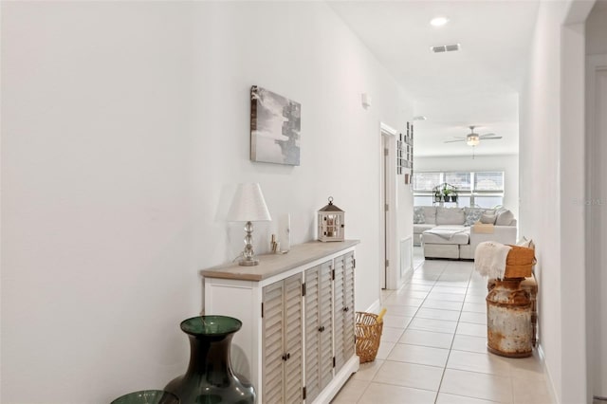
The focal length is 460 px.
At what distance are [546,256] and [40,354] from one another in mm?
2978

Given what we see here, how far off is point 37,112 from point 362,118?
11.4 ft

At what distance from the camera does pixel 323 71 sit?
3.48m

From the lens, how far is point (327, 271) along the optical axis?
2676 millimetres

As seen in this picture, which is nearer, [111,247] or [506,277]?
[111,247]

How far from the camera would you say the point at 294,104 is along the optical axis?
2.90 metres

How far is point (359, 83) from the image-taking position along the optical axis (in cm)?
436

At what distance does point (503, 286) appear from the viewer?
354cm

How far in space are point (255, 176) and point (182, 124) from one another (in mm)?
634

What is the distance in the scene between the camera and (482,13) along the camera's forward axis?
370cm

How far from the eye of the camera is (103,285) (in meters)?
1.55

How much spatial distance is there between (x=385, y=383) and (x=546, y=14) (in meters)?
2.63

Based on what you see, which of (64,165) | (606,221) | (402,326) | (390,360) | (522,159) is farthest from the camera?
(522,159)

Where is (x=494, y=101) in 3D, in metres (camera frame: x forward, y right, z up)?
(7.07, 2.95, 1.56)

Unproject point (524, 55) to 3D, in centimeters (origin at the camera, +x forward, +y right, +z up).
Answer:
(477, 230, 152)

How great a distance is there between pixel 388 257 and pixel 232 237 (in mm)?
3910

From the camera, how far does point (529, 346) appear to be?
3.52 m

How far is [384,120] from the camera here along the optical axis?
532 cm

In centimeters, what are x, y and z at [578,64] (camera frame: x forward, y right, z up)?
(234, 140, 71)

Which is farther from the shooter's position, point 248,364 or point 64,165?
point 248,364

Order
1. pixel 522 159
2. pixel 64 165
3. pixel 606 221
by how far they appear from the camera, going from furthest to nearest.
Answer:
pixel 522 159 → pixel 606 221 → pixel 64 165

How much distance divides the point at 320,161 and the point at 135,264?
6.40 ft

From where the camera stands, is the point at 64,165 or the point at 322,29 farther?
the point at 322,29
